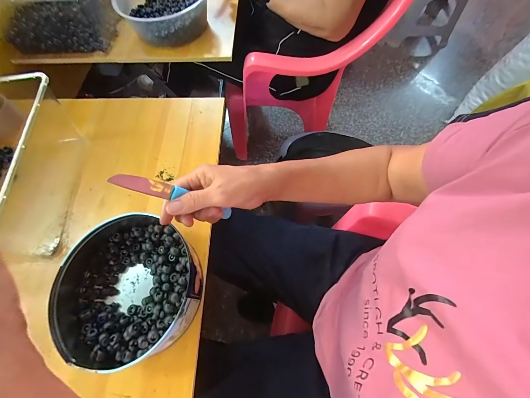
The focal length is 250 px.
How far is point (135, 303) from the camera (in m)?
0.335
